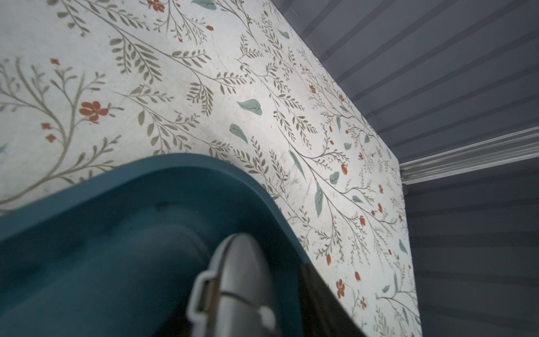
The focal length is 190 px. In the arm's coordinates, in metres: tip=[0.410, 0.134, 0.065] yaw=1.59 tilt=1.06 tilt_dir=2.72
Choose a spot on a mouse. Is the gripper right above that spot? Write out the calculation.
Mouse: at (233, 286)
Spot straight below the gripper: (215, 269)
Offset right in the image ≈ -0.023 m, ignoring height (the point only appears right of the landing spot because of the viewpoint)
Offset up in the image ≈ -0.003 m
Image right, in the arm's axes = (cos(yaw), sin(yaw)) = (cos(1.59), sin(1.59)) = (-0.019, 1.000)
Image up, in the arm's axes = (-sin(yaw), cos(yaw)) = (-1.000, -0.019)
Move = offset right × image right + offset up × image up = -0.023 × (-0.019, 1.000) + (-0.003) × (-1.000, -0.019) = (0.003, -0.023) m
Goal = tip + move = (0.410, 0.134) + (0.003, -0.023) = (0.413, 0.111) m
Distance to move = √(0.003² + (-0.023)²) = 0.023 m
Lined up (within 0.02 m)? 0.023 ≥ 0.02, so no
